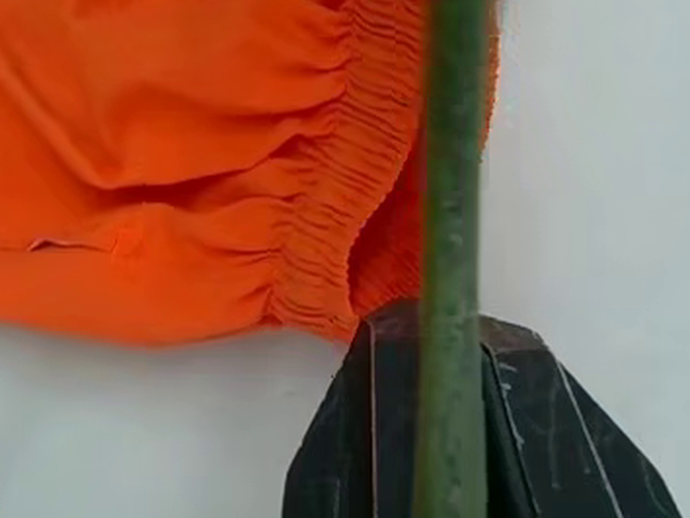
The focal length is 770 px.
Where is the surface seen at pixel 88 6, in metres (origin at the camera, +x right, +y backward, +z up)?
(-0.058, -0.178, 0.057)

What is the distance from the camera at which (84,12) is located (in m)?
0.178

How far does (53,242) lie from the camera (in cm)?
17.7

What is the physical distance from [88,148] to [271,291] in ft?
0.183

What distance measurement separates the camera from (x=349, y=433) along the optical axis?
68mm

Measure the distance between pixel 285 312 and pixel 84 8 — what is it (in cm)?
8.5

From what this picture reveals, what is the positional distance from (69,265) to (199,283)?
3.2cm

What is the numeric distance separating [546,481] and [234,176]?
0.373 ft

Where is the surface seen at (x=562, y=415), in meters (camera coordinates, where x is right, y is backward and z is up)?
(0.019, -0.066, -0.014)

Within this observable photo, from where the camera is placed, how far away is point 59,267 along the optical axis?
172 mm

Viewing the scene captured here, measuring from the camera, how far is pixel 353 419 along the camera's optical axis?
69 mm

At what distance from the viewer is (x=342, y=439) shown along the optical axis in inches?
2.67

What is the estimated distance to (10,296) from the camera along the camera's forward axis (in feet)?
0.576

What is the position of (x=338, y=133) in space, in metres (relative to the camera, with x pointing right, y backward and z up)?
(-0.001, -0.151, 0.024)

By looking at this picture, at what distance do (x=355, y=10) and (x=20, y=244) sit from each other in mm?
92

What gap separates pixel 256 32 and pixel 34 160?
0.063 m

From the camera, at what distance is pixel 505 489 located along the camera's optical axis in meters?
0.061

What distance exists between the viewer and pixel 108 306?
0.167 m
